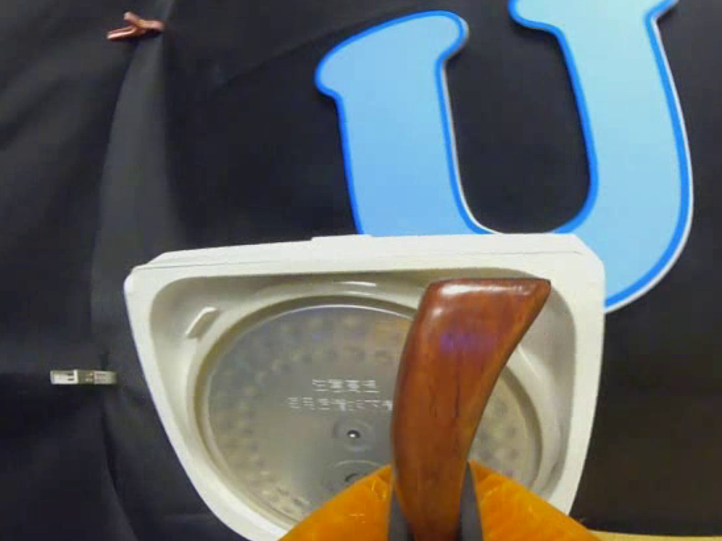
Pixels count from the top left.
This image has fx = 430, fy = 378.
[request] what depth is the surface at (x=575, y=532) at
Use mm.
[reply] Approximately 74 millimeters.
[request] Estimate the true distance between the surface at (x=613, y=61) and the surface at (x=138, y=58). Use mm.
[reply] I get 796 millimeters.
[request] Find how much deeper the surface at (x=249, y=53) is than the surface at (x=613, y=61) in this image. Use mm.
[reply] Roughly 228 millimeters farther from the camera.
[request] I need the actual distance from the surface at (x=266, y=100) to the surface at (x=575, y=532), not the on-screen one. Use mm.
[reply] It comes to 500 millimeters.
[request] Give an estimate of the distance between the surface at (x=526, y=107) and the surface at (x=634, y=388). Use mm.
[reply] approx 272 millimeters
